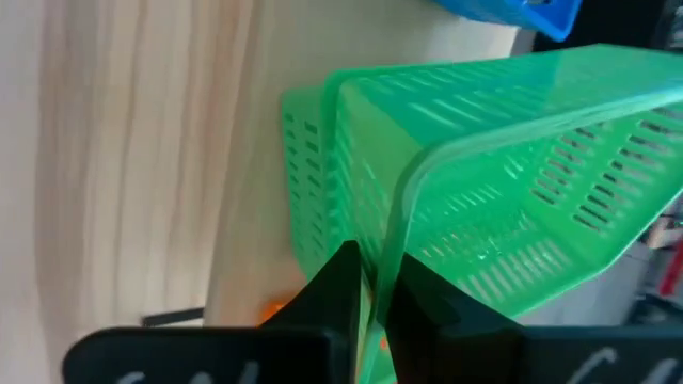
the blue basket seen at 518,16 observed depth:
167 mm.
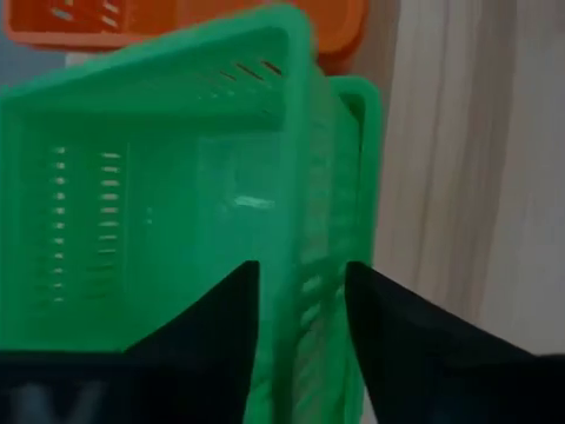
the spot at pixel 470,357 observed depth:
58 mm.
